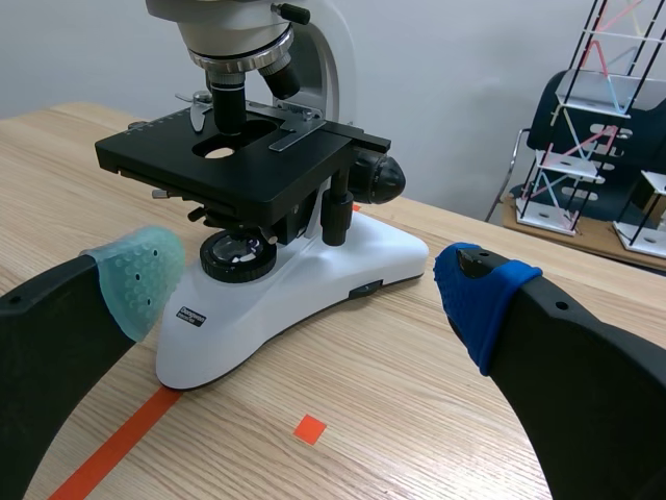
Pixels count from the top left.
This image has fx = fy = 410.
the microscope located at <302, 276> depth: 37 cm
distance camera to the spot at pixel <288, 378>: 35 cm
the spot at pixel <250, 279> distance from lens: 34 cm
